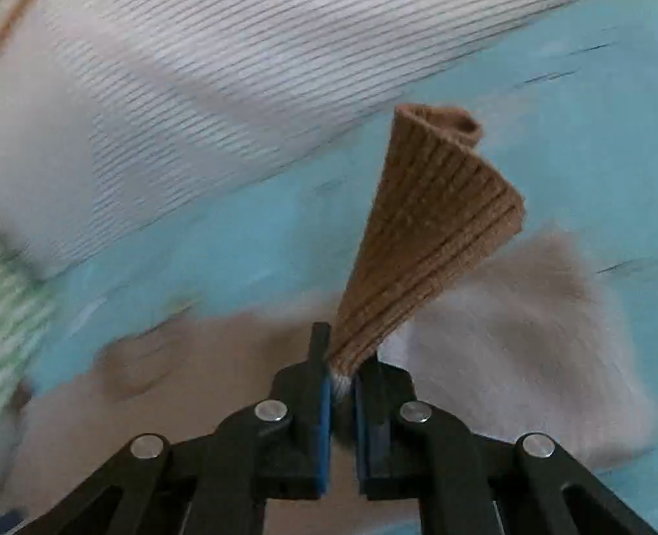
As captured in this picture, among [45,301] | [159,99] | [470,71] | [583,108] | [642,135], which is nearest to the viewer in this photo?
[642,135]

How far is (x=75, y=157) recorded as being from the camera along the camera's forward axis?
47.1 centimetres

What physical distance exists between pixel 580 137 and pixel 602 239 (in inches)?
3.86

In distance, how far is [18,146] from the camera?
1.429 ft

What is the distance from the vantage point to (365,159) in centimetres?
39.9

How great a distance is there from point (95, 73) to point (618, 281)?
57.1 cm

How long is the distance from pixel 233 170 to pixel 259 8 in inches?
8.50

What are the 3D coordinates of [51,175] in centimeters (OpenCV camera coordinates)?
(-41.0, -12.6, 48.0)

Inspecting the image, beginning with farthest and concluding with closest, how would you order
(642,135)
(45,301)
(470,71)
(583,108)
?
(45,301), (470,71), (583,108), (642,135)

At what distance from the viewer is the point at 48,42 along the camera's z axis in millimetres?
365

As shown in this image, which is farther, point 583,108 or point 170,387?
point 170,387

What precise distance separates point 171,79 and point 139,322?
0.30 metres

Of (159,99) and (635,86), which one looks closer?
(635,86)

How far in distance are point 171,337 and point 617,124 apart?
473mm

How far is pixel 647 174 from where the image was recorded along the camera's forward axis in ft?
0.70

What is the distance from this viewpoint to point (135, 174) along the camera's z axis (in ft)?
1.68

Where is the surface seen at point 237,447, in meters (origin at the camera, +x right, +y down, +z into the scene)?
(-0.016, 0.031, 0.064)

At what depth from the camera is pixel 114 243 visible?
0.60 meters

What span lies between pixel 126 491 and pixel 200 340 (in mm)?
348

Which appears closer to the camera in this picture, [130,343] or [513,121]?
[513,121]

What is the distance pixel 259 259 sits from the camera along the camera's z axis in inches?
16.21

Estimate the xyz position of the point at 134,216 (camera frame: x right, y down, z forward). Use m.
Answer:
(-0.298, -0.074, 0.564)

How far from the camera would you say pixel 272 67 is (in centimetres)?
43.6
